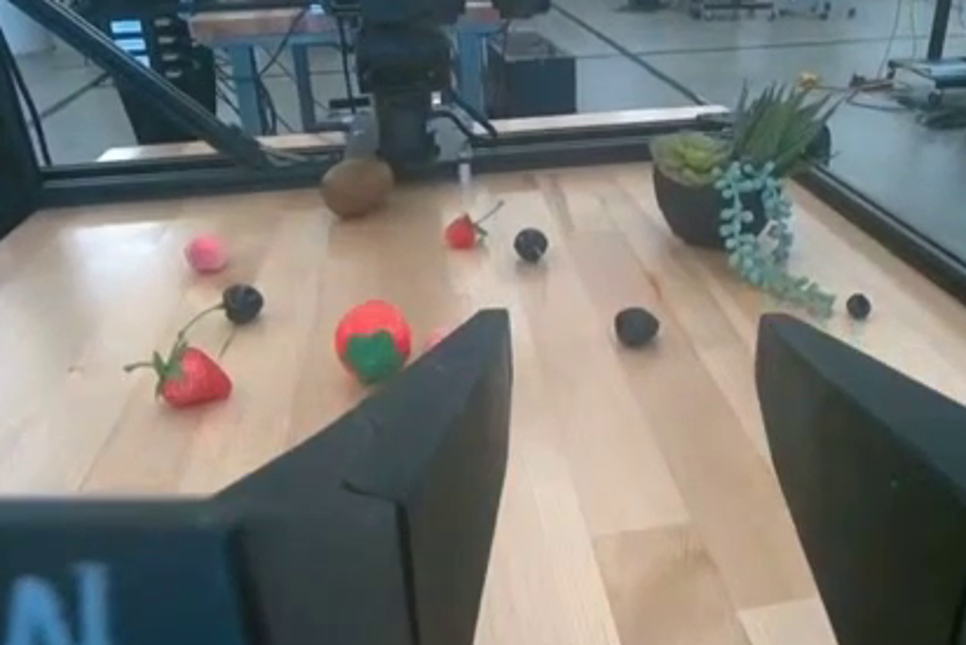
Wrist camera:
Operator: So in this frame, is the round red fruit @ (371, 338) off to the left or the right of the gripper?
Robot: left
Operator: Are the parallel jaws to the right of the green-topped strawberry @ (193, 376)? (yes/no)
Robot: yes
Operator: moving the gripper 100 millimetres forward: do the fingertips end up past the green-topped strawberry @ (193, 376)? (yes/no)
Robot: no
